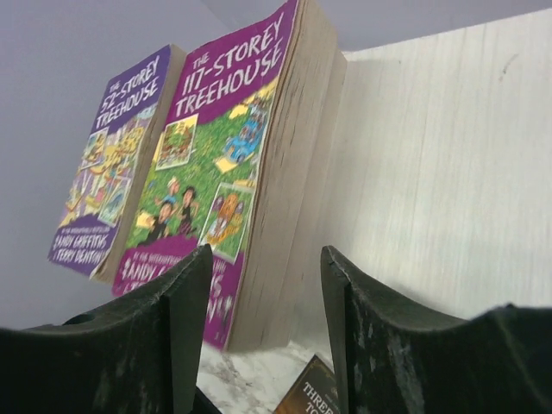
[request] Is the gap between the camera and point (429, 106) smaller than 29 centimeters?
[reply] Yep.
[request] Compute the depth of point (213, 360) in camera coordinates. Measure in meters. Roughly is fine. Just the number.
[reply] 0.67
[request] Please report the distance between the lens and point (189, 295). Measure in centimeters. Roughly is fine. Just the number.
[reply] 11
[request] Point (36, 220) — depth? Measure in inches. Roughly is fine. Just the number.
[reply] 25
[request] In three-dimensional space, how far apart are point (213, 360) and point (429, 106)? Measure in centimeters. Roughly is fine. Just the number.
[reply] 63
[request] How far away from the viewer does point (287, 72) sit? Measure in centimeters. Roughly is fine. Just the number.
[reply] 19
